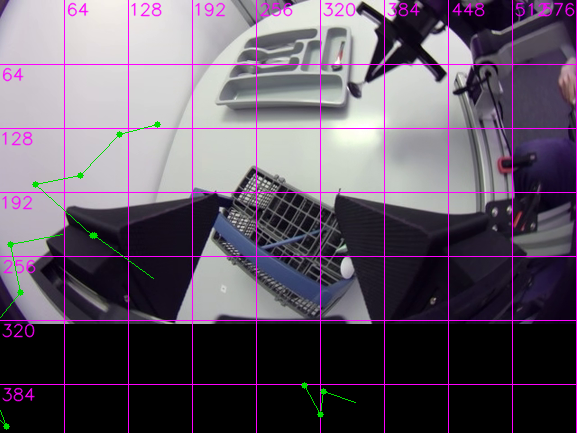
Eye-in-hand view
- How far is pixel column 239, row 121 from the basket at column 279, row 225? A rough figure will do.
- Straight line: 361 millimeters.
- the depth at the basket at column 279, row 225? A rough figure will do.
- Somewhere near 273 millimeters.
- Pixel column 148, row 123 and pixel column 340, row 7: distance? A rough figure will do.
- Close to 814 millimeters.
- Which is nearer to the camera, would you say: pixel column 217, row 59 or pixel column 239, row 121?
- I'd say pixel column 239, row 121.
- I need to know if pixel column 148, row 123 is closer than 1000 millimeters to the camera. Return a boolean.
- true
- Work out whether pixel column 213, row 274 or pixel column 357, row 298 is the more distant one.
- Farther: pixel column 213, row 274
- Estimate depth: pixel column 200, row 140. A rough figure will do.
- I'd estimate 612 millimeters.
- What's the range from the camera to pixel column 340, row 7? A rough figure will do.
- Roughly 596 millimeters from the viewpoint.
